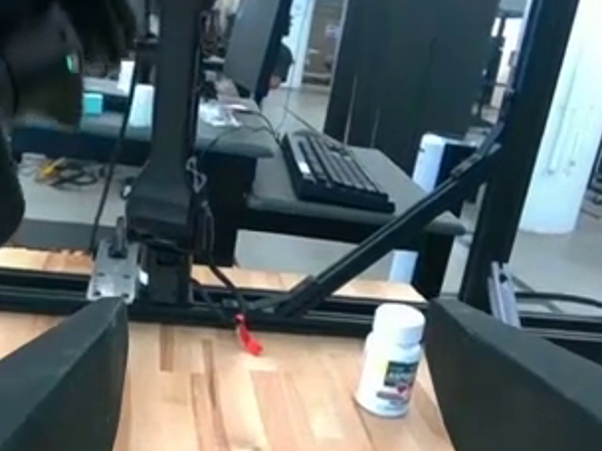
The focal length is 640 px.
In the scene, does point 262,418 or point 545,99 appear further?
point 545,99

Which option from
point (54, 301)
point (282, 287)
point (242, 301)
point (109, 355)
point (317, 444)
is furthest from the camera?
point (282, 287)

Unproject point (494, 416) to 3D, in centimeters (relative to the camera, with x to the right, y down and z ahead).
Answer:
(2.5, 2.5, 9.0)

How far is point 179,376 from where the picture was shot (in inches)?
23.34

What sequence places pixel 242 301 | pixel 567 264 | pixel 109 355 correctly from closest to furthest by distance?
pixel 109 355
pixel 242 301
pixel 567 264

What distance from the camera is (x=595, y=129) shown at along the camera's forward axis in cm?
385.1

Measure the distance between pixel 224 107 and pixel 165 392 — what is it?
2.455 feet

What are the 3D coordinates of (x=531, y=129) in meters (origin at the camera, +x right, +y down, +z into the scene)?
(0.238, -0.101, 0.703)

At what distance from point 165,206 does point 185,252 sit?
0.211 ft

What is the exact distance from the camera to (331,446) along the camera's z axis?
0.539 metres

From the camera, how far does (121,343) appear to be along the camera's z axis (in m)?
0.099

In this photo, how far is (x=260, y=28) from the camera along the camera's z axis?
0.965 m

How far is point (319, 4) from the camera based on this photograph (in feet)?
14.805

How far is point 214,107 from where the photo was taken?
1.193 meters

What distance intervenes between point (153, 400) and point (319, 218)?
0.478 m

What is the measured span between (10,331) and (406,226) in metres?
0.424

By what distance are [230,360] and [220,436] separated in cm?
12.2

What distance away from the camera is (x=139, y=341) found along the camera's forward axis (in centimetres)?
63.8

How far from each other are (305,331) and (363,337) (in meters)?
0.067

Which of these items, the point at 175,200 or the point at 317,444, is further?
the point at 175,200

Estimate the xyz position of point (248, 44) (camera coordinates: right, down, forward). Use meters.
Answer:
(-0.086, -0.287, 1.011)

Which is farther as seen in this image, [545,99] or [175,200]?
[545,99]

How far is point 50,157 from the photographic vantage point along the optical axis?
3.224ft
